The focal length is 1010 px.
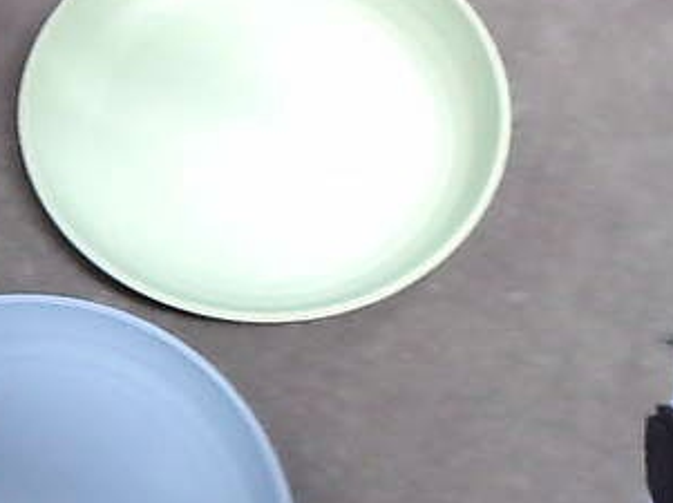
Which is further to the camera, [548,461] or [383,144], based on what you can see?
[383,144]

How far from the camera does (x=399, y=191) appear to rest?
0.42 meters

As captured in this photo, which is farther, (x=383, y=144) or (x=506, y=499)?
(x=383, y=144)

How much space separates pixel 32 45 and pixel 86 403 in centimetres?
17.5

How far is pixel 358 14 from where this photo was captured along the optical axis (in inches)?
18.37

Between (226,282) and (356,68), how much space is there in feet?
0.40

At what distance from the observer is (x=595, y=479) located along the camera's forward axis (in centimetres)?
37.4

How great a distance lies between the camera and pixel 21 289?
15.67 inches

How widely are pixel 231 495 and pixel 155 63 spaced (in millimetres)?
197

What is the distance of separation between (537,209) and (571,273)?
32 millimetres

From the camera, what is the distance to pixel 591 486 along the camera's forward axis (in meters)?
0.37

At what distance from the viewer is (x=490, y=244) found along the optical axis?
1.364 ft

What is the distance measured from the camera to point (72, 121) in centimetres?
42.3

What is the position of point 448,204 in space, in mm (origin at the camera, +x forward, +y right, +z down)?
(421, 46, -20)

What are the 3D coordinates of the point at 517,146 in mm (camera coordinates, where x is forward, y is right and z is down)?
(438, 78, -45)

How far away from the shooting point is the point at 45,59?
1.392ft

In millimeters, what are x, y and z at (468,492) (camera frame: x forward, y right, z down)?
(369, 48, 87)

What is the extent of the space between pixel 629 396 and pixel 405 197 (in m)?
0.12

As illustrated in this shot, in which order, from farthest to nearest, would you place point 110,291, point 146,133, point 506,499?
1. point 146,133
2. point 110,291
3. point 506,499

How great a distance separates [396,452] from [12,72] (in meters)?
0.24

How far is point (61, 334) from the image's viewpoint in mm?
372

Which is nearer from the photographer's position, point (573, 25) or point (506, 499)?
point (506, 499)

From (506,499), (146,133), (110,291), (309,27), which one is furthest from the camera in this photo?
(309,27)
